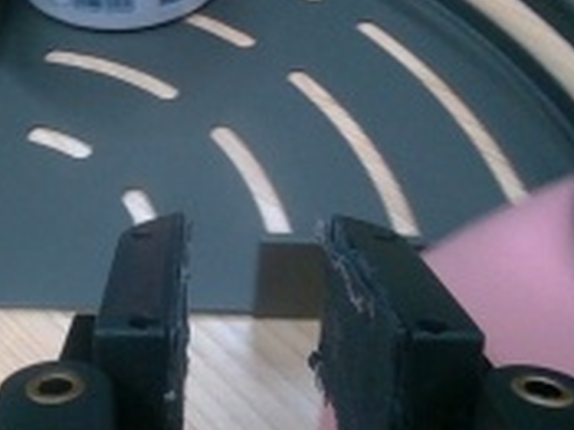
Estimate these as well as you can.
Operator: More than 63 centimeters between the camera and pixel (x=546, y=113)? Reply YES or NO.
Robot: NO
Operator: Quick one: the shelf at (x=214, y=162) or pixel (x=483, y=54), which is farther out from the camera?
Robot: Pixel (x=483, y=54)
Operator: Depth of pixel (x=313, y=274) from the viewer? I need it in centimetres.
Robot: 19.2 centimeters
Operator: am i right that pixel (x=257, y=418) is further from camera than pixel (x=496, y=192)
Reply YES or NO.
Robot: NO
Operator: Along the viewing direction, how far away is pixel (x=264, y=316)? I need it in centimetres.
Robot: 21.2 centimeters
Operator: Quick one: depth of pixel (x=1, y=205)? I need it in centimetres.
Robot: 22.6 centimeters
